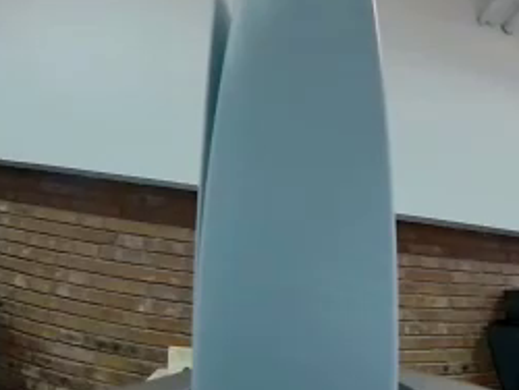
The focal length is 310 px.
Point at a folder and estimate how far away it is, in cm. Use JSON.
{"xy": [285, 312], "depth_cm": 7.6}
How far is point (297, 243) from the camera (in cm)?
8.1
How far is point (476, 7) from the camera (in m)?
1.63
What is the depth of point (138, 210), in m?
1.16
